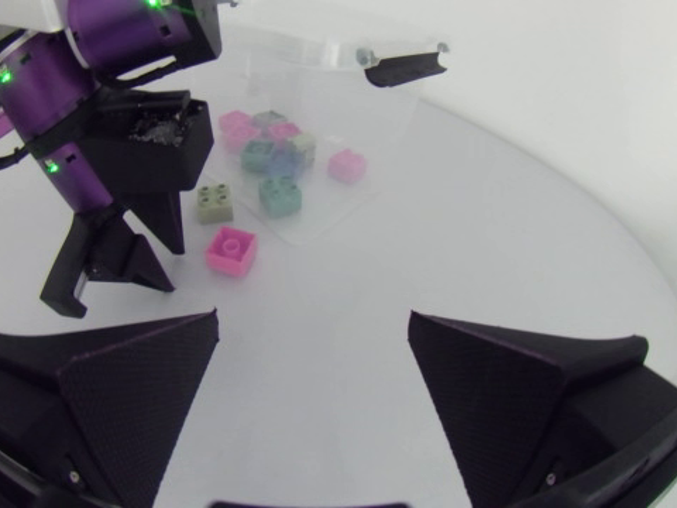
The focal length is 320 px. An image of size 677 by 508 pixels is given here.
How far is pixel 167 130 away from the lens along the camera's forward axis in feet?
0.41

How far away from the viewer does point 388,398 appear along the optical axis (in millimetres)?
201

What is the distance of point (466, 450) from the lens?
0.07 m

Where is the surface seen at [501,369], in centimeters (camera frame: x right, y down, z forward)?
(3.4, 2.4, 5.8)

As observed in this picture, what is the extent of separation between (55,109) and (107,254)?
0.08 metres

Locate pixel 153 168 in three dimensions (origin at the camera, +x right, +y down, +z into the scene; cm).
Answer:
(-8.4, -3.8, 12.5)

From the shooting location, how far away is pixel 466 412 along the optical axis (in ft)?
0.23

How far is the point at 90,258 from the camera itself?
0.13 meters

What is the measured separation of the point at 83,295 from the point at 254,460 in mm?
190

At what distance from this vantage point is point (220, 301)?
230 millimetres

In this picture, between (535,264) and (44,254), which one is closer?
(44,254)

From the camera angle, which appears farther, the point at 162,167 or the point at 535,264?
the point at 535,264

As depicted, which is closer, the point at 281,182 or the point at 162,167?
the point at 162,167

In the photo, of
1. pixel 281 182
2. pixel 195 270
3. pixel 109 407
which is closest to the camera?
pixel 109 407

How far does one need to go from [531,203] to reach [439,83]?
0.30 meters

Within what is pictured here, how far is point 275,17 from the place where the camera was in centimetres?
29.9

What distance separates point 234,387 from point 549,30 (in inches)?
24.81

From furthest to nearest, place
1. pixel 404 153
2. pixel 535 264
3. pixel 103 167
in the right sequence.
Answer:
pixel 404 153 → pixel 535 264 → pixel 103 167

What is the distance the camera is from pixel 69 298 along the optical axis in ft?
0.38

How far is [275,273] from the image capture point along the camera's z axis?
0.26 meters

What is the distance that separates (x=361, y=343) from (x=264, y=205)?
0.510 ft

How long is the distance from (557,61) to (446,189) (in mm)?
337

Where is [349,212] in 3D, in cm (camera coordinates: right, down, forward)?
(1.1, -4.1, 31.3)
